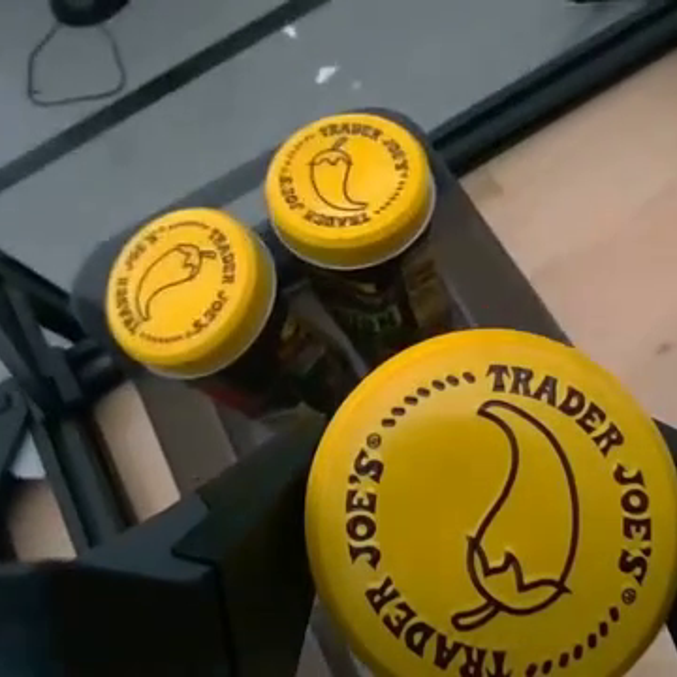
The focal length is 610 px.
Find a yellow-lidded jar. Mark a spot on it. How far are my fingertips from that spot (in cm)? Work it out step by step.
Where the fingertips would meet: pixel (471, 452), depth ≈ 11.0 cm
Yellow-lidded jar: pixel (348, 187), depth ≈ 17.4 cm
Ahead = object depth - fingertip depth = 17.4 - 11.0 = 6.4 cm
Right of the fingertips ≈ -2.9 cm
Down from the fingertips ≈ -6.4 cm
Total distance = √(ahead² + right² + down²) = √(6.4² + (-2.9)² + (-6.4)²) = 9.5 cm
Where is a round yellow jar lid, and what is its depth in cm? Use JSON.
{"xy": [495, 525], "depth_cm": 7.1}
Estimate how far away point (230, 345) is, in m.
0.164
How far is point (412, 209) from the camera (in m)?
0.171
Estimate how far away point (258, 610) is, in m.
0.069
